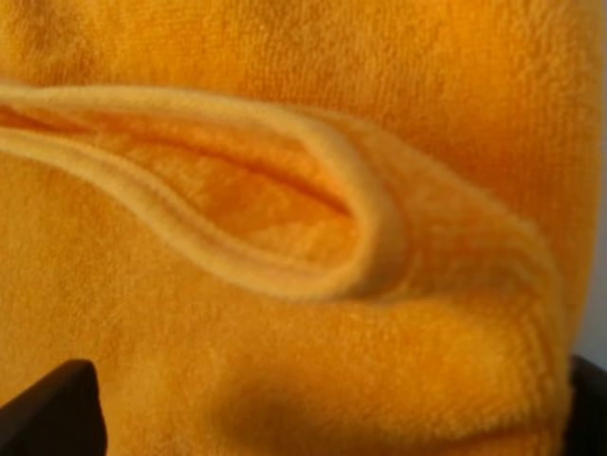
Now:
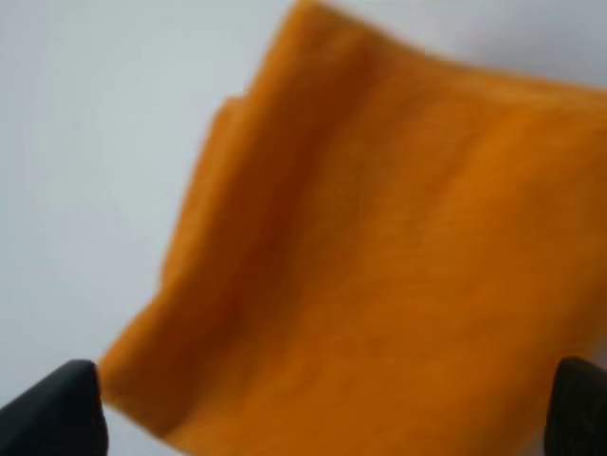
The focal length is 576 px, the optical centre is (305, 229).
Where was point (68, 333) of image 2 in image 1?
out of view
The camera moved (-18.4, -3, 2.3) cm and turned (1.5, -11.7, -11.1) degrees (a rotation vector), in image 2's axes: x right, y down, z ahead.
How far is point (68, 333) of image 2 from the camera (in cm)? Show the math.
Match in image 1: out of view, so can't triangulate
Estimated depth ≈ 38.9 cm
